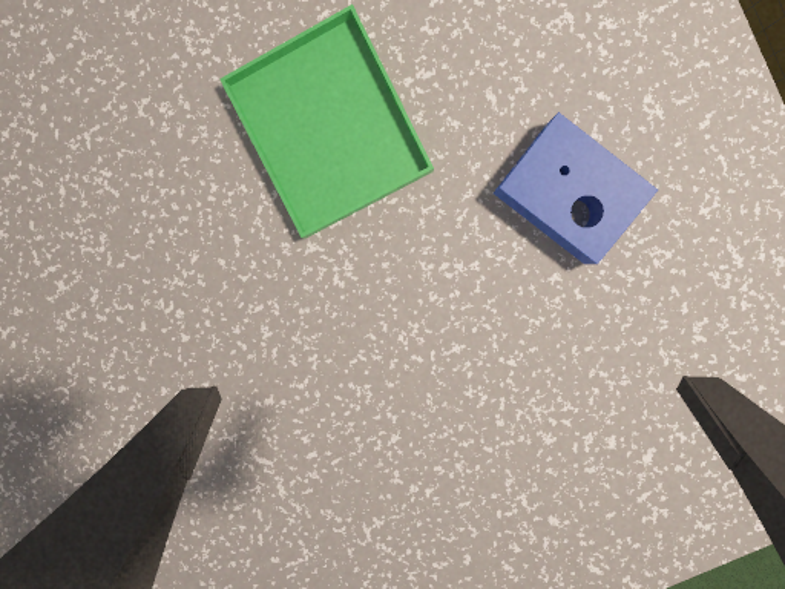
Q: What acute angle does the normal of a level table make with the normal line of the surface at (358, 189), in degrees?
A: 0
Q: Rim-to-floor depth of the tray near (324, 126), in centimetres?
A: 1.2
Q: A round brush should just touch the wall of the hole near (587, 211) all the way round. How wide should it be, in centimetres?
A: 2.5
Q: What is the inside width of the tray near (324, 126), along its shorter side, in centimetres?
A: 11.6
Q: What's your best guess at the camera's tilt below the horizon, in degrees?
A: 85
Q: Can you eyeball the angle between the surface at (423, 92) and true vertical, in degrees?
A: 90
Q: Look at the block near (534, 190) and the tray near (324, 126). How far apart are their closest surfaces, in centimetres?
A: 5.3
